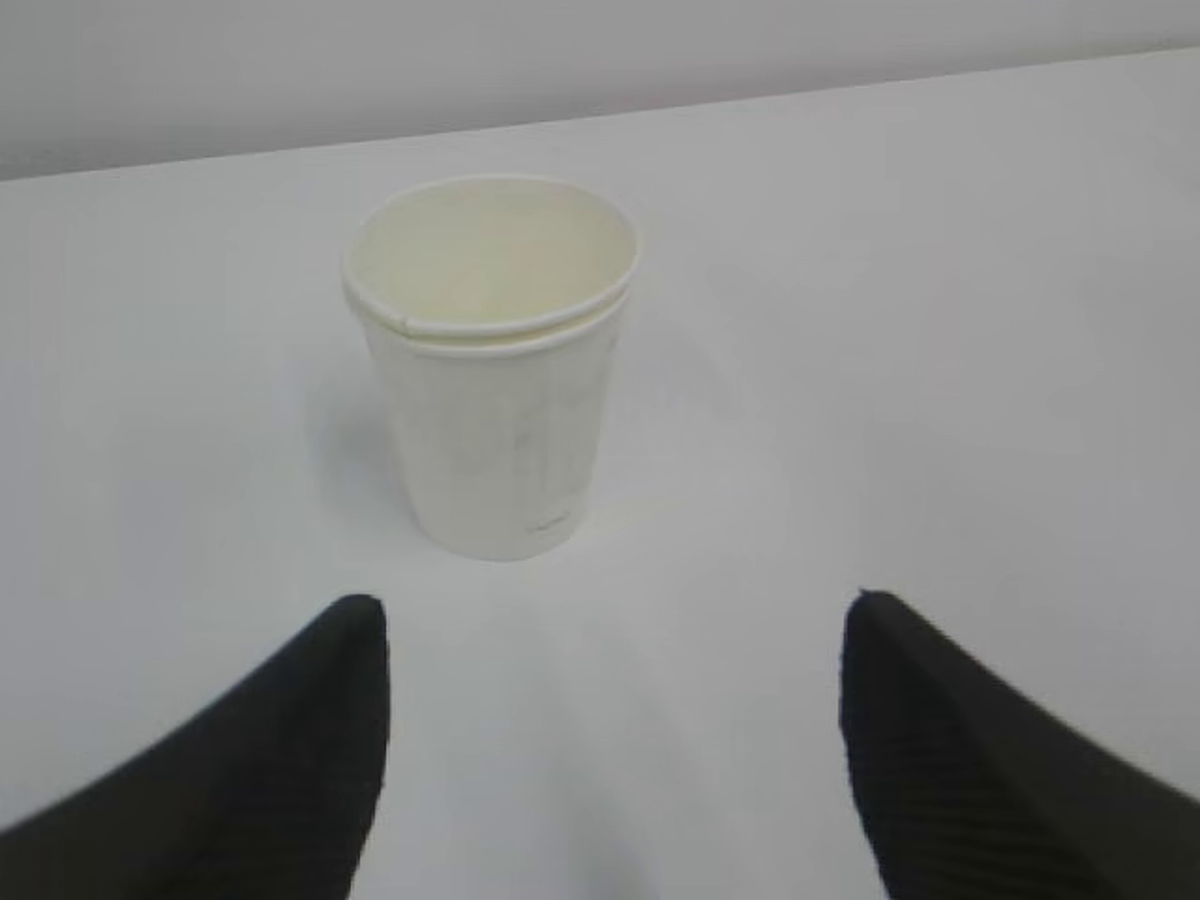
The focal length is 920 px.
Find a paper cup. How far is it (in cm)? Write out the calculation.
Position in the image: (484, 285)
Opposite edges: (432, 536), (507, 178)
Apparent size = √((507 - 432)² + (536 - 178)²) = 366 px
Real size ≈ 10.0 cm
Depth = focal length × real size / apparent size = 920 × 10.0 / 366 = 25.1 cm
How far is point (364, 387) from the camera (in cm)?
31.6
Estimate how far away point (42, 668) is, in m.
0.228
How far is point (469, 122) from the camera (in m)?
0.495
